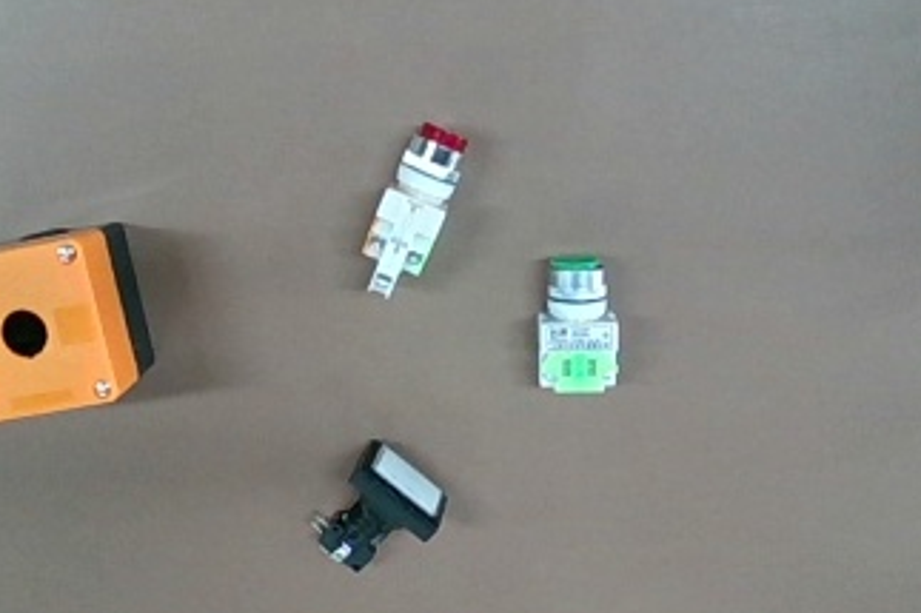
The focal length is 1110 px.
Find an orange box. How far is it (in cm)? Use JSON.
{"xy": [44, 317], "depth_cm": 49.9}
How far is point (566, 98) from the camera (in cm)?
53.6
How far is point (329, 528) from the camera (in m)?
0.57
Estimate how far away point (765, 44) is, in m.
0.53
